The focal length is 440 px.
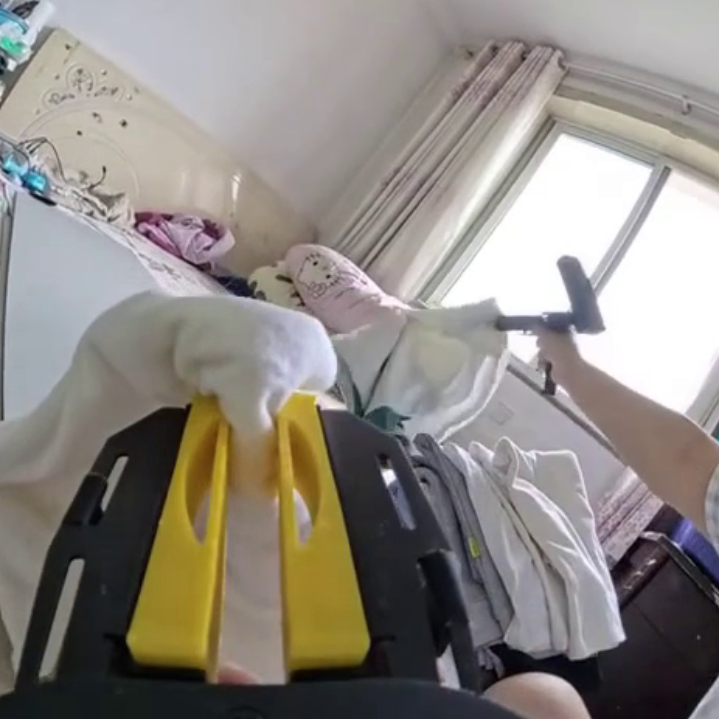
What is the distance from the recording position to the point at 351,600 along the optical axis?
67 mm

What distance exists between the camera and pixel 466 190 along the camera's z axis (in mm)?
2373

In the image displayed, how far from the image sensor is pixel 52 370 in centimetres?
39.6

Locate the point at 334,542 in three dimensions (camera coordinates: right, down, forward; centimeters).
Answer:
(-0.4, 3.4, 7.6)

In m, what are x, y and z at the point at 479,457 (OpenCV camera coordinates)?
(0.215, 0.167, 0.753)

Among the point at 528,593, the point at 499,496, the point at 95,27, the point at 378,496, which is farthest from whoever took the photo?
the point at 95,27

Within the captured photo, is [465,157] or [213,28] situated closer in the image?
[213,28]

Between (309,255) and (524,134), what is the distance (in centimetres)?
159.1

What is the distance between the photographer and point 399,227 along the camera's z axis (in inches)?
99.06

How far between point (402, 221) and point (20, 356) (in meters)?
2.376

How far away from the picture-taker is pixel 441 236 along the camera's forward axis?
2.401 meters

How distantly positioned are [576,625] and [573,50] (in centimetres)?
308.2

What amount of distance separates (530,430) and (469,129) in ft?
5.823

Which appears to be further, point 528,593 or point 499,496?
point 499,496

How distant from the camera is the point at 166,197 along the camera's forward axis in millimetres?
2041

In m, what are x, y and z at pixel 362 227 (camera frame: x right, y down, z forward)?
(0.039, -0.808, 2.641)

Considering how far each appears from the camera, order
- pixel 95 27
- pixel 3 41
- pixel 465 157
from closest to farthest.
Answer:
1. pixel 3 41
2. pixel 95 27
3. pixel 465 157

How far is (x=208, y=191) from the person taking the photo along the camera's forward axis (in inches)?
86.97

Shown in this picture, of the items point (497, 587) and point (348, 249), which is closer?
point (497, 587)

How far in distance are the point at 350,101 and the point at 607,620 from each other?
2899 millimetres

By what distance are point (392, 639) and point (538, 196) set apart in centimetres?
292.4

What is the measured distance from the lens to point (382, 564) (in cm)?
7.4

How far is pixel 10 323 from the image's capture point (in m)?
0.401
